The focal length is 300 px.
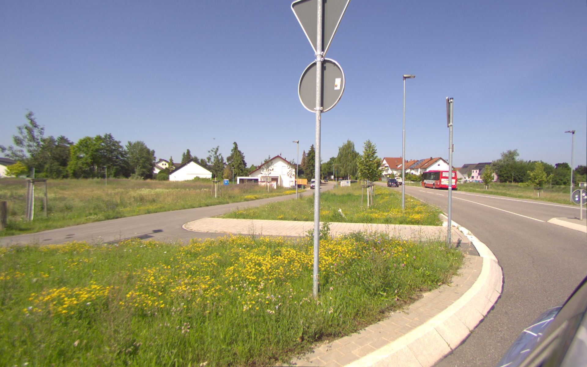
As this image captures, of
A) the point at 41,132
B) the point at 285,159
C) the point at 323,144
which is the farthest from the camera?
the point at 285,159

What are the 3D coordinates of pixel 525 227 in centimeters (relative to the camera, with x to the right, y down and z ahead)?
(841, 161, 1083)

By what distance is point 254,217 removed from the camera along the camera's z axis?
12.8 meters

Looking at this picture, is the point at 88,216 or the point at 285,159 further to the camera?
the point at 285,159

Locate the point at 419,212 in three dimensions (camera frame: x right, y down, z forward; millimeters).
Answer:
(5652, 1351, 13268)

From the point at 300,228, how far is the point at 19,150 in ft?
37.8

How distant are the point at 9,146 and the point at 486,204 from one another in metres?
26.1

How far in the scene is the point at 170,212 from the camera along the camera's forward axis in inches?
608

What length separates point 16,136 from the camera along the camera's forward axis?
38.9ft

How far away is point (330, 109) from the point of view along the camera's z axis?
3545mm

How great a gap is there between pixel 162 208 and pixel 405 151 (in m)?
13.2

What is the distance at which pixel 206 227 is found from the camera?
10.8m

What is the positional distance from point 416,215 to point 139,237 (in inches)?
382

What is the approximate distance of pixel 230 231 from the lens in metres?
9.90

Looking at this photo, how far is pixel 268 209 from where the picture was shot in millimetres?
15604

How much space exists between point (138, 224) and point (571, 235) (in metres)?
14.5

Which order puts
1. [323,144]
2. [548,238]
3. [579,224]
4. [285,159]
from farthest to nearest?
[285,159]
[579,224]
[548,238]
[323,144]

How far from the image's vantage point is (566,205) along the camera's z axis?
19.2 m

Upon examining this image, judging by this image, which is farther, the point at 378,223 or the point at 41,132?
the point at 41,132

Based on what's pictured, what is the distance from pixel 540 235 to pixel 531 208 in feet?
35.3

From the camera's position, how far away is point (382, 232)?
927 centimetres

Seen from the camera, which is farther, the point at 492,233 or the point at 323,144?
the point at 492,233

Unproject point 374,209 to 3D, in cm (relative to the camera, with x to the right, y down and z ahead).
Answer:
(393, 131, 1402)
